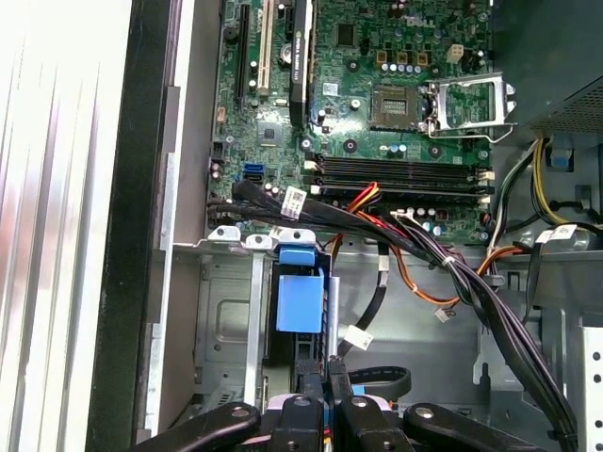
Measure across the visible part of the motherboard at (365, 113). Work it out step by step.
Actual size ≈ 23.5 cm
Edges: (216, 102), (491, 123)
Size in pixels = √((491 − 216)² + (123 − 102)²) = 276 px
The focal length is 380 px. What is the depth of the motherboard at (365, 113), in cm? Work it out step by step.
Depth = focal length × actual size ÷ size in pixels = 380 × 23.5 ÷ 276 = 32.4 cm
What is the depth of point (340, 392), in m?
0.119
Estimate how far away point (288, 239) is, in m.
0.175
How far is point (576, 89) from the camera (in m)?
0.240
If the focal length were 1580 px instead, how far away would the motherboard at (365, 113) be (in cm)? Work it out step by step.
Depth = focal length × actual size ÷ size in pixels = 1580 × 23.5 ÷ 276 = 134.5 cm
